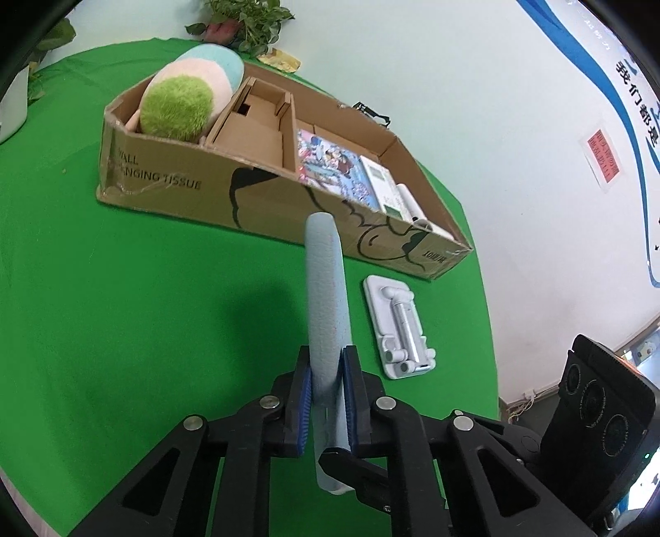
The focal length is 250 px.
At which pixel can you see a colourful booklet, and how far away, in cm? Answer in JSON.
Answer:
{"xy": [330, 165], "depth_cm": 28.7}

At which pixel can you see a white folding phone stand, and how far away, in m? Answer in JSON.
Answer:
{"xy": [399, 326], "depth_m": 0.236}

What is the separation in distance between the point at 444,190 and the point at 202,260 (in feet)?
3.047

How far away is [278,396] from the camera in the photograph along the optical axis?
0.284 ft

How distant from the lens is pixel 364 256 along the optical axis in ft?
0.923

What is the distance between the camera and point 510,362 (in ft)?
4.556

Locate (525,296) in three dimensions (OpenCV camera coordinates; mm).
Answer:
(1050, 47, 1064)

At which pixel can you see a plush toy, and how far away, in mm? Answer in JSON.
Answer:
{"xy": [181, 103], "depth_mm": 128}

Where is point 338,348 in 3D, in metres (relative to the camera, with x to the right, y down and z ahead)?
(0.004, 0.027, 0.110)

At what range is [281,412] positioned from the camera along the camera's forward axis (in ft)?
0.256

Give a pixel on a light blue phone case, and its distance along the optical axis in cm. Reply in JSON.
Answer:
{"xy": [324, 289], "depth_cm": 11.1}

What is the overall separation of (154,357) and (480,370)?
0.399 metres

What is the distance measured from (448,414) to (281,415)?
242mm

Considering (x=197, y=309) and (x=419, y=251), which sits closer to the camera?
(x=197, y=309)

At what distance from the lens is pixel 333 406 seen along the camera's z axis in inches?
4.24

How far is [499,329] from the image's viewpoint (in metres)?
1.262

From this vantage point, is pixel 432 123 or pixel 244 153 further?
pixel 432 123

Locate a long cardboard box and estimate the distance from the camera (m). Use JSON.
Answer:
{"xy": [173, 182], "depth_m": 0.156}

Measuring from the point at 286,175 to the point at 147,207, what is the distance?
0.125 metres

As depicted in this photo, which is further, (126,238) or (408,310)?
(408,310)

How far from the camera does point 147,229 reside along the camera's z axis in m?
0.164

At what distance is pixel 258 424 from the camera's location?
0.068 metres
